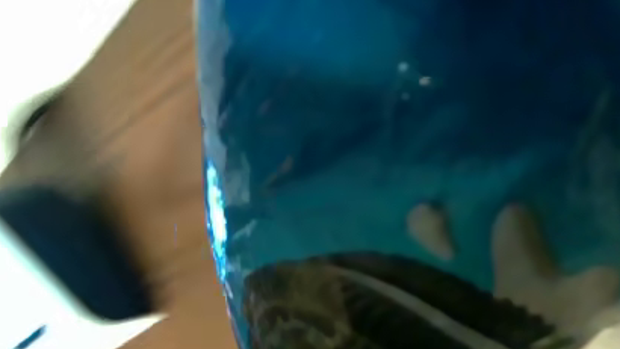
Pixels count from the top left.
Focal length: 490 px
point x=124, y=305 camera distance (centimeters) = 31
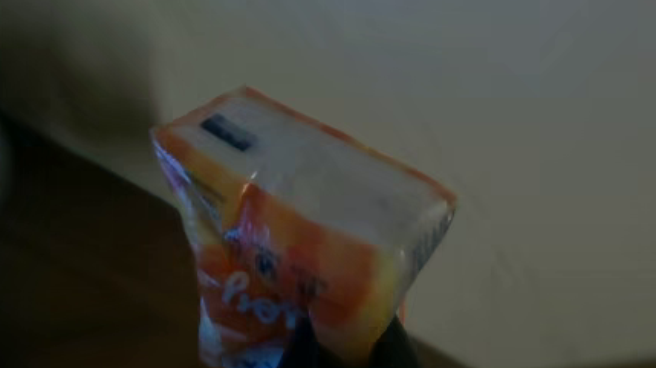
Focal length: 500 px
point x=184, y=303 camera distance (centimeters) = 29
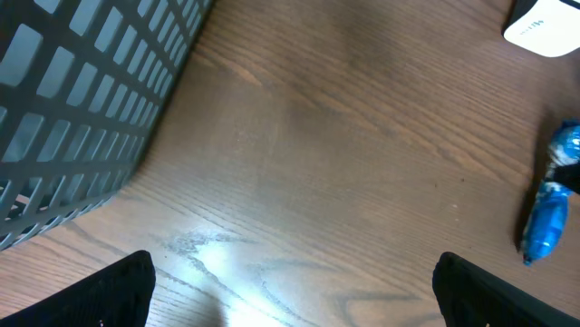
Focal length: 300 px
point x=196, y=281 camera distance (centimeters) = 36
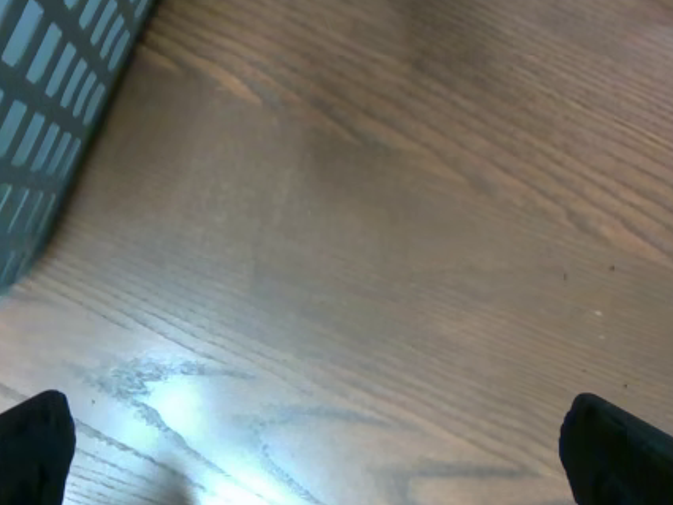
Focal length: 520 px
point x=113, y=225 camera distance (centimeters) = 35
